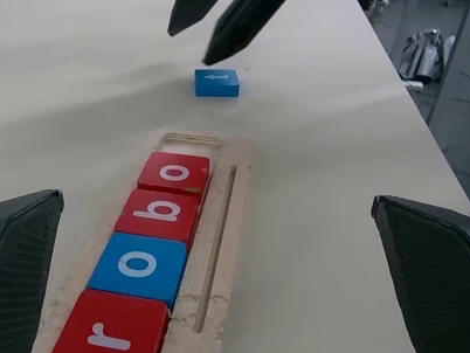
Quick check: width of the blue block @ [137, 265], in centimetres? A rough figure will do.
Around 3cm, I'd say.

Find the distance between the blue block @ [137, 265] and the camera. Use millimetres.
Looks like 165mm.

